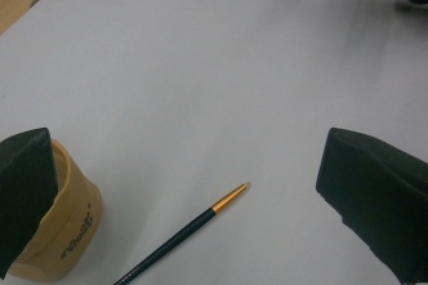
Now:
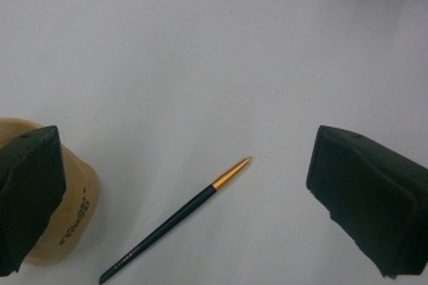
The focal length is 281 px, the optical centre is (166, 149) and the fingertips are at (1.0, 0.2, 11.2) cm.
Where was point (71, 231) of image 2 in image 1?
[73, 245]
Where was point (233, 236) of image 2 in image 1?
[233, 259]
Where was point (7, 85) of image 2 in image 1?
[23, 114]
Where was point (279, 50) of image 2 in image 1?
[276, 89]
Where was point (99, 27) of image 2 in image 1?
[113, 67]
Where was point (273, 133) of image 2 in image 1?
[271, 161]
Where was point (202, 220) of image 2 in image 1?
[202, 242]
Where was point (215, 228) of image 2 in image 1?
[215, 251]
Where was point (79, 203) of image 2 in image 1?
[83, 217]
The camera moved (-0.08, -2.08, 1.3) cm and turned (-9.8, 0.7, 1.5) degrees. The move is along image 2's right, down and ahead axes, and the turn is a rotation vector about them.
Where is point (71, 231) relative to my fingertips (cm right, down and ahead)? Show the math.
Same point in image 1: (73, 245)
Lens distortion: small
With the camera's turn undone = (73, 245) rotated by (9.8, -0.7, -1.5) degrees = (75, 196)
Parallax in y = 196 - 231 = -35 px
Pixels from centre = 196 - 149 = 47 px
Depth = (focal length × move down - pixels from centre × move ahead) / parallax = (281 × (-2.08) - 47 × 1.3) / (-35) = (-584.48 - 61.1) / (-35) = -645.58 / (-35) = 18.4 cm
Right of the camera = (x - centre x) × depth / focal length = (71 - 166) × 18.4 / 281 = -6.2 cm
Down from the camera = (y - centre y) × depth / focal length = (231 - 149) × 18.4 / 281 = 5.4 cm
Offset = (right, down, depth) - fingertips = (-6.2, 5.4, 18.4) - (1.0, 0.2, 11.2) = (-7.2, 5.2, 7.2) cm
Would the fingertips close on that exact spot? no
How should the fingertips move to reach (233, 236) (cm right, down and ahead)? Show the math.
Same point in image 1: (233, 259)
Lens distortion: small
With the camera's turn undone = (233, 259) rotated by (9.8, -0.7, -1.5) degrees = (228, 205)
Parallax in y = 205 - 236 = -31 px
Pixels from centre = 205 - 149 = 56 px
Depth = (focal length × move down - pixels from centre × move ahead) / parallax = (281 × (-2.08) - 56 × 1.3) / (-31) = (-584.48 - 72.8) / (-31) = -657.28 / (-31) = 21.2 cm
Right of the camera = (x - centre x) × depth / focal length = (233 - 166) × 21.2 / 281 = 5.1 cm
Down from the camera = (y - centre y) × depth / focal length = (236 - 149) × 21.2 / 281 = 6.6 cm
Offset = (right, down, depth) - fingertips = (5.1, 6.6, 21.2) - (1.0, 0.2, 11.2) = (4.1, 6.4, 10.0) cm
Would the fingertips close on that exact spot? no
